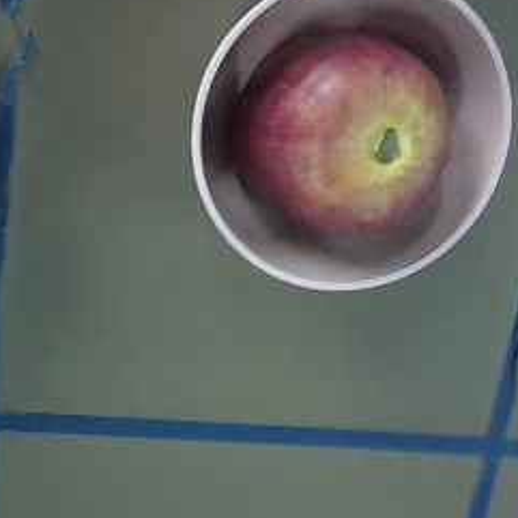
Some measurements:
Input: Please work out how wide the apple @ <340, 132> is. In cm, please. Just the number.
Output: 7.8
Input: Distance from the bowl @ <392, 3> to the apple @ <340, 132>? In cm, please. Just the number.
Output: 6.0
